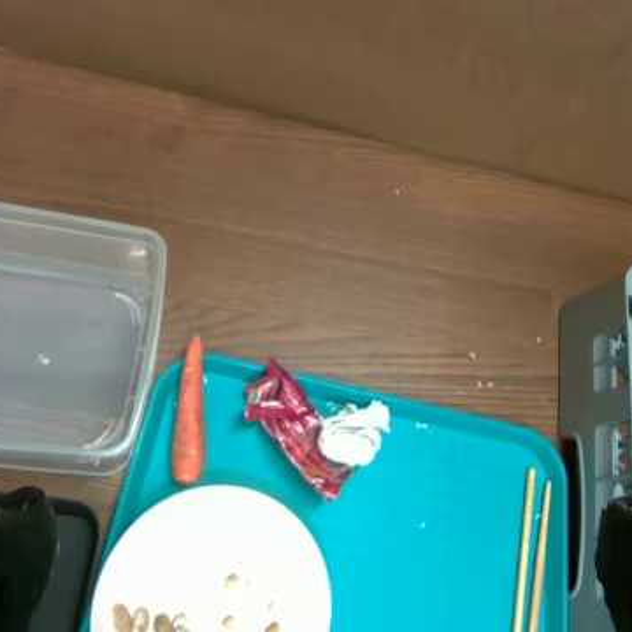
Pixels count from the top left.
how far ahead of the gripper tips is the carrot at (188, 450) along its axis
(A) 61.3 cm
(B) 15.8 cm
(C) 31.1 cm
C
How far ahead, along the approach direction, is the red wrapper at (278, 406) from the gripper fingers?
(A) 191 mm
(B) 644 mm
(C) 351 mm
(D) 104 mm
C
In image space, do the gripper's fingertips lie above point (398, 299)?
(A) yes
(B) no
B
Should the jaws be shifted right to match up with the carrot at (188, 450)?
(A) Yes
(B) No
B
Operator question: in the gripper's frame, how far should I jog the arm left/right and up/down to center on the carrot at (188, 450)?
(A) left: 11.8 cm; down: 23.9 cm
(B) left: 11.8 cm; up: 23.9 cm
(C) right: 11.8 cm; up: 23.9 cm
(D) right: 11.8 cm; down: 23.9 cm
A
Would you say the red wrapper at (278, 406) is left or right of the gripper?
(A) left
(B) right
A
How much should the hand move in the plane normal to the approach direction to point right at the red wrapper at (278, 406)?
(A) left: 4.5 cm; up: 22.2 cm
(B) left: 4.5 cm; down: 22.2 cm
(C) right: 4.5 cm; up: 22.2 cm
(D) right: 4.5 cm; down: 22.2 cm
B
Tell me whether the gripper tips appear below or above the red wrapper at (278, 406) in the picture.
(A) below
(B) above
A
